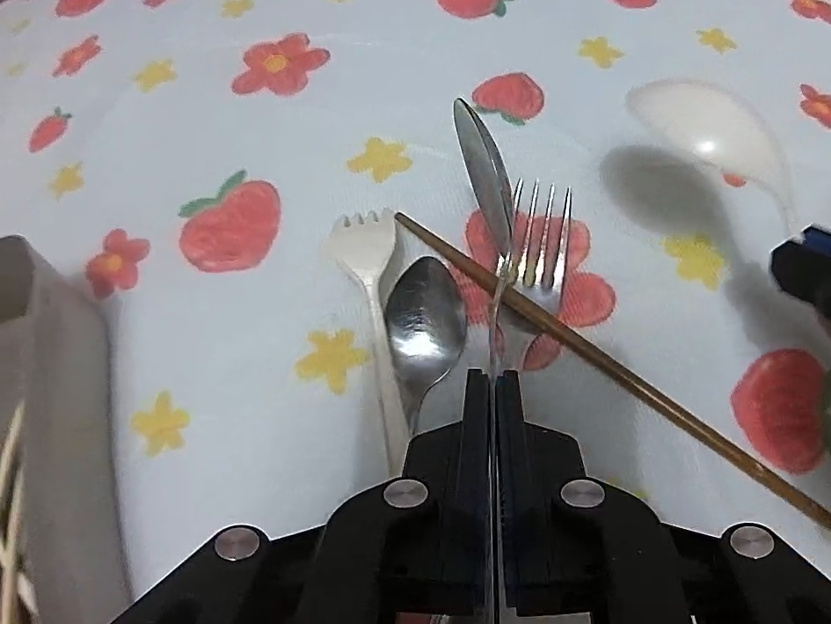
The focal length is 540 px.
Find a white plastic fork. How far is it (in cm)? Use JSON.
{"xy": [367, 260], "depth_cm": 20.0}
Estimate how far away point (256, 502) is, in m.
0.16
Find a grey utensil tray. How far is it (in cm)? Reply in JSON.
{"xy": [53, 321], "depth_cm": 14.1}
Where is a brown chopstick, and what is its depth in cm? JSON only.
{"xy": [616, 371], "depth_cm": 18.4}
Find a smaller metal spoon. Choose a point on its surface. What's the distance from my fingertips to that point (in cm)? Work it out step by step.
Where the fingertips would meet: pixel (491, 392), depth ~ 13.1 cm
Smaller metal spoon: pixel (424, 321), depth ~ 17.7 cm
Ahead = object depth - fingertip depth = 17.7 - 13.1 = 4.6 cm
Right of the fingertips ~ -2.2 cm
Down from the fingertips ~ -1.2 cm
Distance = sqrt(ahead**2 + right**2 + down**2) = sqrt(4.6**2 + (-2.2)**2 + (-1.2)**2) = 5.2 cm
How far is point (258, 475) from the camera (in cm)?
16.1
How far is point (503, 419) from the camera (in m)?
0.10
